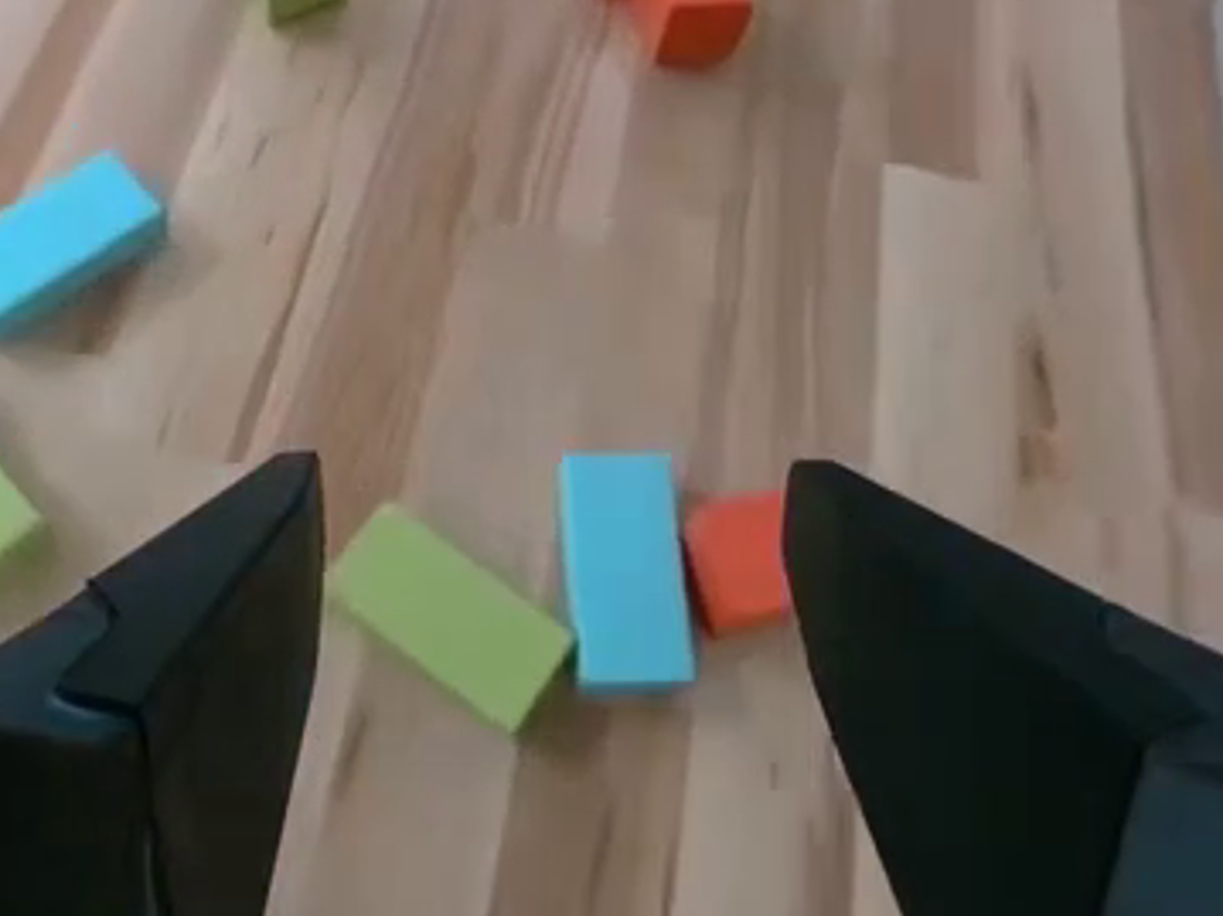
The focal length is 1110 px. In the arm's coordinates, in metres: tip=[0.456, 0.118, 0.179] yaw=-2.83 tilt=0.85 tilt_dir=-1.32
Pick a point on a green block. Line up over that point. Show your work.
Green block: pixel (451, 618)
Going straight down, the gripper lands at: (476, 764)
Gap right in the image: about -0.007 m
Gap up in the image: about 0.033 m
Image right, in the arm's axes = (cos(yaw), sin(yaw)) = (cos(-2.83), sin(-2.83)) = (-0.952, -0.307)
Image up, in the arm's axes = (-sin(yaw), cos(yaw)) = (0.307, -0.952)
Move = gap right * image right + gap up * image up = -0.007 * (-0.952, -0.307) + 0.033 * (0.307, -0.952) = (0.017, -0.029) m
Goal = tip + move = (0.456, 0.118) + (0.017, -0.029) = (0.473, 0.089) m
Length of the move = sqrt(0.017^2 + (-0.029)^2) = 0.034 m
Lined up before moving (within 0.02 m)? 0.034 >= 0.02, so no
